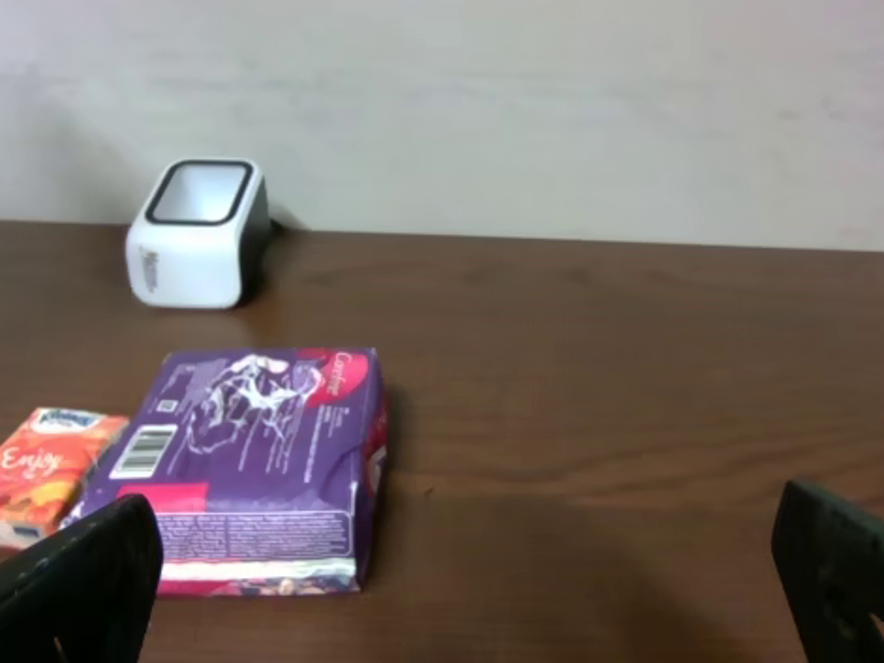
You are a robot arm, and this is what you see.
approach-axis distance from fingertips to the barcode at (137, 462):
138 millimeters
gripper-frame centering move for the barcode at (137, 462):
left 137 millimeters, down 91 millimeters
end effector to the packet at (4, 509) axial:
136 millimeters
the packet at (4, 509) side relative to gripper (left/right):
left
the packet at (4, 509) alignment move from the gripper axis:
left 202 millimeters, down 116 millimeters
